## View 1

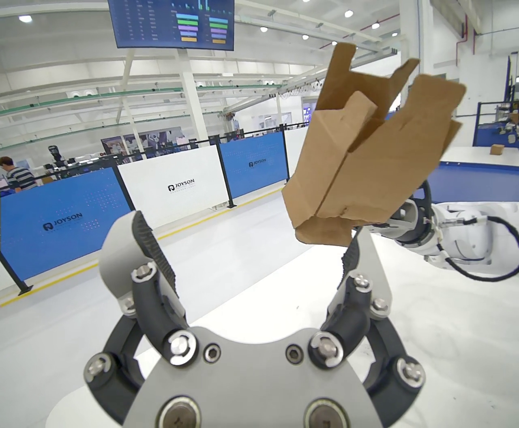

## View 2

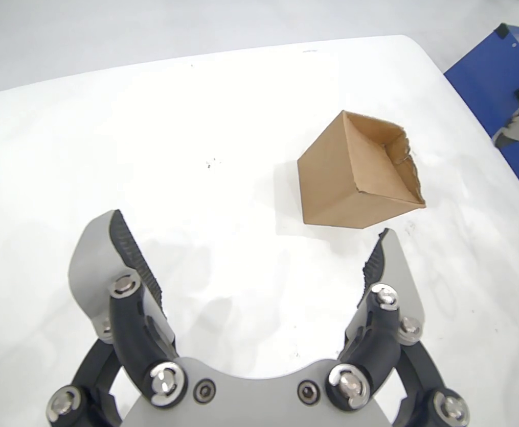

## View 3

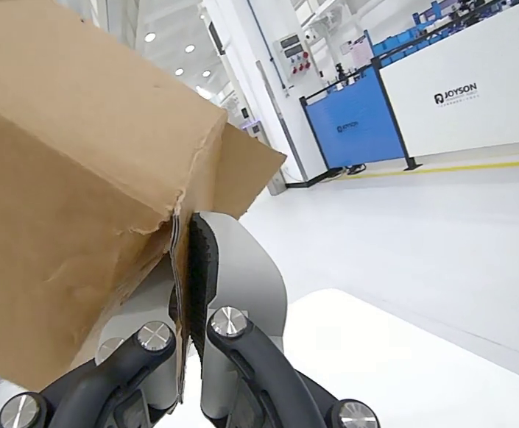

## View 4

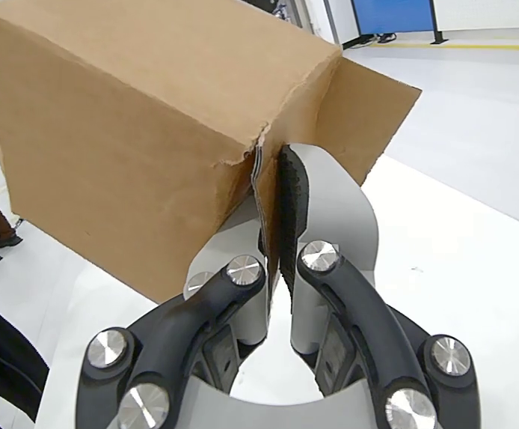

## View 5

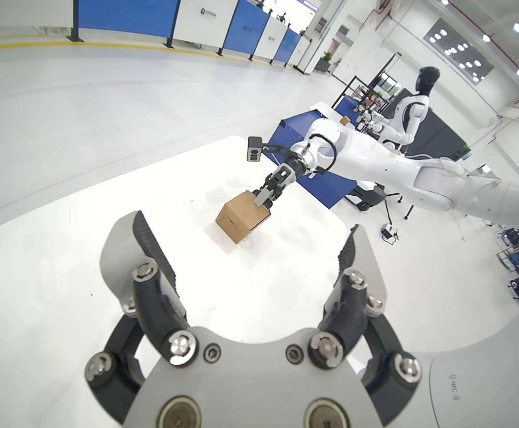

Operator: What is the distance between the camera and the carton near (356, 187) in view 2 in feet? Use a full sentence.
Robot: Relative to the camera, the carton near (356, 187) in view 2 sits at a depth of 0.6 feet.
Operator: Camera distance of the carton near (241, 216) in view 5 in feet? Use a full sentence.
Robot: The estimated depth of the carton near (241, 216) in view 5 from the camera is 1.4 feet.
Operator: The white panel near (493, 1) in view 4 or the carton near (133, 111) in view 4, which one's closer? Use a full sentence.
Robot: For the carton near (133, 111) in view 4 versus the white panel near (493, 1) in view 4, closer to the camera is the carton.
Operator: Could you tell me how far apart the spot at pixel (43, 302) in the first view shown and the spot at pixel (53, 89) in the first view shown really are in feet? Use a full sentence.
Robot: Measured point to point, the spot at pixel (43, 302) in the first view shown and the spot at pixel (53, 89) in the first view shown are 15.1 feet apart.
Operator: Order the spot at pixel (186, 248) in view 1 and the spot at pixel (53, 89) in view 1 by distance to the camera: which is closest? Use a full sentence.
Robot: From the camera's viewpoint, the closer of the spot at pixel (186, 248) in view 1 and the spot at pixel (53, 89) in view 1 is the spot at pixel (186, 248) in view 1.
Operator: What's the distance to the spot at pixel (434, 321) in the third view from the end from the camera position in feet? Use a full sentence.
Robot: The distance from the camera to the spot at pixel (434, 321) in the third view from the end is 5.4 feet.
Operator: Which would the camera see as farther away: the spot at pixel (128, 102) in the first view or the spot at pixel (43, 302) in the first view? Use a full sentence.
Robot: Comparing the spot at pixel (128, 102) in the first view with the spot at pixel (43, 302) in the first view, the object at greater depth is the spot at pixel (128, 102) in the first view.
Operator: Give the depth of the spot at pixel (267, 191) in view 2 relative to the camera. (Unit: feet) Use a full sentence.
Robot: From where the picture was taken, the spot at pixel (267, 191) in view 2 is about 0.8 feet away.
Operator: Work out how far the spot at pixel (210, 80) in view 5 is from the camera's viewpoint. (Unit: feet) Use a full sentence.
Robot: The depth of the spot at pixel (210, 80) in view 5 is 9.6 feet.
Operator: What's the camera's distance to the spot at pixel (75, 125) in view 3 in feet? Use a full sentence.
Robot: The depth of the spot at pixel (75, 125) in view 3 is 0.3 feet.
